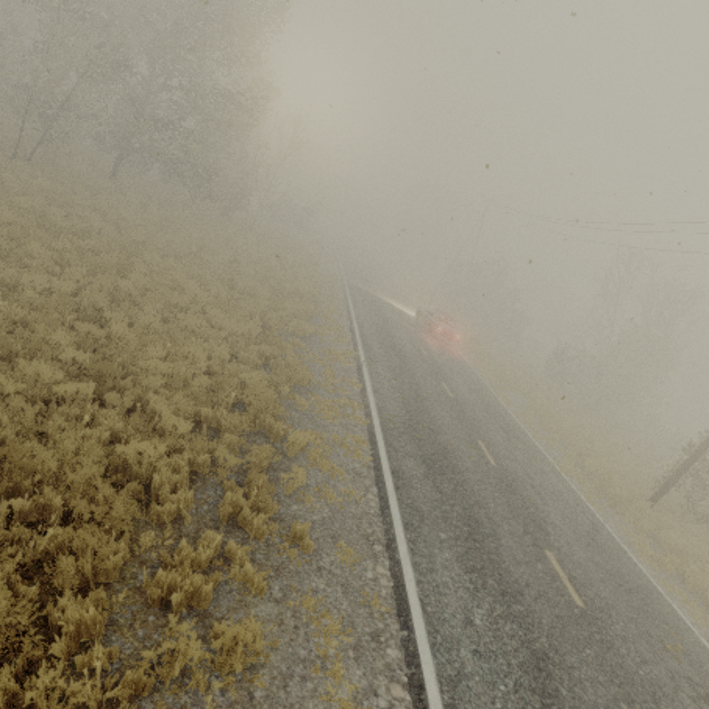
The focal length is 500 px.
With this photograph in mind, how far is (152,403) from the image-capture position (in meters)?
8.86

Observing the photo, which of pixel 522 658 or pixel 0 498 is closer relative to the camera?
pixel 0 498

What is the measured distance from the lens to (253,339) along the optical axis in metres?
14.2

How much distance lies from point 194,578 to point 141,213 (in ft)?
69.0

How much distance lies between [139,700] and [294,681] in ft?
5.24

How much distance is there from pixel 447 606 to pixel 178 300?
1049 cm

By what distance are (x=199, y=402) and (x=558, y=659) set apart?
7393mm

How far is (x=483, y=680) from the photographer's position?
6.37m

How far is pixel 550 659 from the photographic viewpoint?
7.26 metres

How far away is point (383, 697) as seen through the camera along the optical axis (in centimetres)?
570

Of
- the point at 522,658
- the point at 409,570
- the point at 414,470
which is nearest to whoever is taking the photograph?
the point at 522,658

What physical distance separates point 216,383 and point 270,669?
593 cm

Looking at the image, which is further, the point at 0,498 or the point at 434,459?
the point at 434,459

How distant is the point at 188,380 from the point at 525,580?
24.9ft

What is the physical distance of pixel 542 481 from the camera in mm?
14543

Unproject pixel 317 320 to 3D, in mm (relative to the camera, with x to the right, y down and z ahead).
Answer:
(-1504, -1390, 20804)

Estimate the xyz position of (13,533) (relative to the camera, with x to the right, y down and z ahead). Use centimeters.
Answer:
(-377, 198, 558)

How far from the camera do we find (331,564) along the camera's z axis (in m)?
7.38

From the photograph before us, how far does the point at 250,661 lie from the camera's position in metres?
5.10

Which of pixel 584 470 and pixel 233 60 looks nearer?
pixel 584 470

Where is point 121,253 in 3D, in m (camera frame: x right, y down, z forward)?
(-6.80, -2.94, 14.68)

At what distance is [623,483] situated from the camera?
18.8m

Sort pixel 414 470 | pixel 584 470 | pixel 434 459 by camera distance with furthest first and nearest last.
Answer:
pixel 584 470 > pixel 434 459 > pixel 414 470
